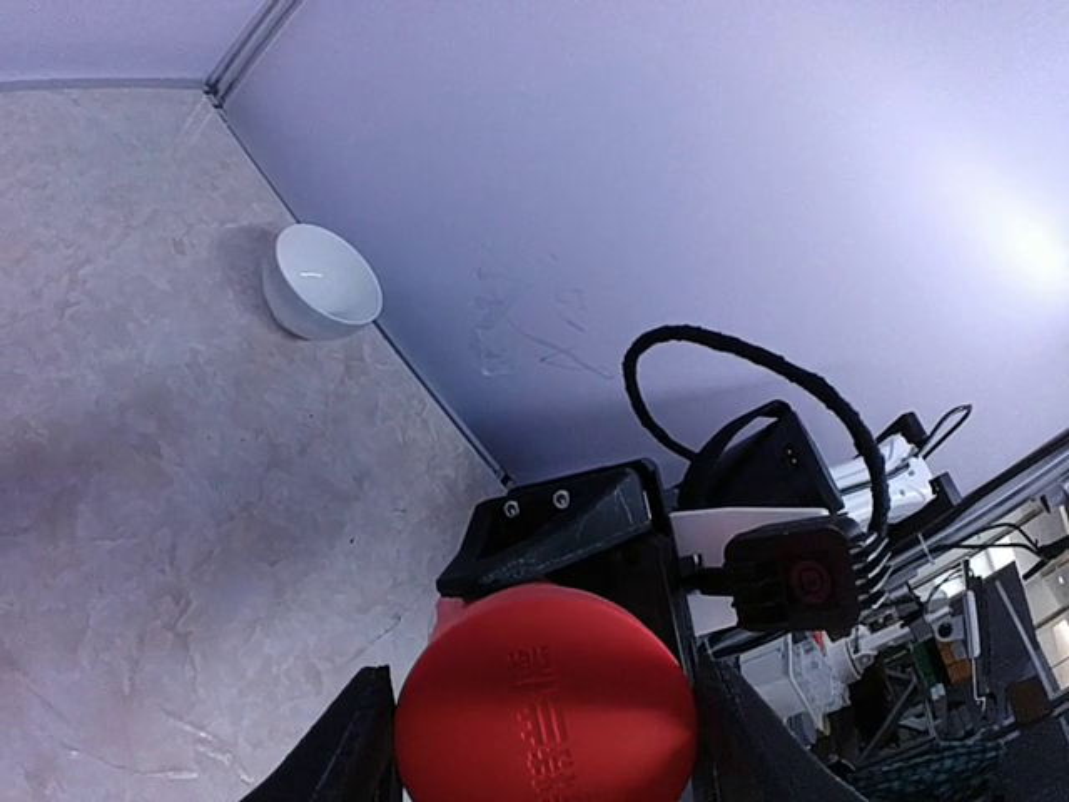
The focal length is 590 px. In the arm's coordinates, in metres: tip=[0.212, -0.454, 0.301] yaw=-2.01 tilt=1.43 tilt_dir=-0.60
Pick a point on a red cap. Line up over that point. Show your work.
Red cap: at (547, 697)
Spot straight below the gripper: (543, 694)
Offset right in the image ≈ -0.006 m
Offset up in the image ≈ -0.005 m
Image right, in the arm's axes = (cos(yaw), sin(yaw)) = (cos(-2.01), sin(-2.01)) = (-0.425, -0.905)
Image up, in the arm's axes = (-sin(yaw), cos(yaw)) = (0.905, -0.425)
Move = offset right × image right + offset up × image up = -0.006 × (-0.425, -0.905) + (-0.005) × (0.905, -0.425) = (-0.002, 0.008) m
Target = tip + move = (0.212, -0.454) + (-0.002, 0.008) = (0.210, -0.446) m
Distance to move = √((-0.002)² + 0.008²) = 0.008 m
Lined up already (within 0.02 m)? 0.008 < 0.02, so yes
